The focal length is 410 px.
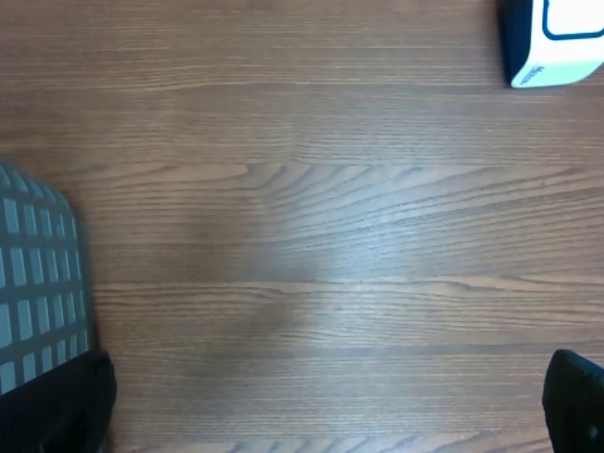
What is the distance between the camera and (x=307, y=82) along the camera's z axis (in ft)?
1.454

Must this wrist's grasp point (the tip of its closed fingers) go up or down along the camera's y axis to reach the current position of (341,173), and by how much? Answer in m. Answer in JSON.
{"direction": "up", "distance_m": 0.091}

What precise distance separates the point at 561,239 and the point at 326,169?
0.891 ft

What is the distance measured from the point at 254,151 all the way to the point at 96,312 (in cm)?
22.9

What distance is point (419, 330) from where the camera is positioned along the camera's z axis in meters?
0.425

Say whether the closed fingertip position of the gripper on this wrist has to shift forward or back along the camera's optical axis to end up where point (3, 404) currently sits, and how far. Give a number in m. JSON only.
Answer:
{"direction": "back", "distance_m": 0.025}

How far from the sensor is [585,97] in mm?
447

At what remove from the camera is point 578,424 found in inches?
2.96

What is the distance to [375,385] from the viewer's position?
1.378 ft

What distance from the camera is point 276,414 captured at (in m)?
0.416

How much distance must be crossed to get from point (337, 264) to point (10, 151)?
0.356 meters

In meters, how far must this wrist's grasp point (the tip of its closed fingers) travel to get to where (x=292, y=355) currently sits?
0.341

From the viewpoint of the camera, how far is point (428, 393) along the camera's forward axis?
1.379 feet

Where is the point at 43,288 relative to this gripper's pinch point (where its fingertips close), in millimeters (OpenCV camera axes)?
(-194, 12, 214)

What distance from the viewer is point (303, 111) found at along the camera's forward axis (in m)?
0.441

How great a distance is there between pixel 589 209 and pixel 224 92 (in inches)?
16.64

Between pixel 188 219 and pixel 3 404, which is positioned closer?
pixel 3 404

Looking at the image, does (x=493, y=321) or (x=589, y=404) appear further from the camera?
(x=493, y=321)

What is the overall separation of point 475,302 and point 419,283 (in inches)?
2.52

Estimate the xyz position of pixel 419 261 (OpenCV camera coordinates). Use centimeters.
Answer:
(12.6, 3.7, 43.0)

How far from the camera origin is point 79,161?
433 mm

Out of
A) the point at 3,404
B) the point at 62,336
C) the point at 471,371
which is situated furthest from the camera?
the point at 471,371

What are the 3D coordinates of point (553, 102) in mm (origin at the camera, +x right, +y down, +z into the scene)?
(285, -141, 446)

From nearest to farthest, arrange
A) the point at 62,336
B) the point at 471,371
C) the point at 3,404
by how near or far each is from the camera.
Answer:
the point at 3,404 < the point at 62,336 < the point at 471,371

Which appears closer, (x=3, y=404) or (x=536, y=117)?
(x=3, y=404)

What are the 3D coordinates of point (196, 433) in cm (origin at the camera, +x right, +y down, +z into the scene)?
(-10.5, 20.8, 41.4)

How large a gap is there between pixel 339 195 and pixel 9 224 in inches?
11.10
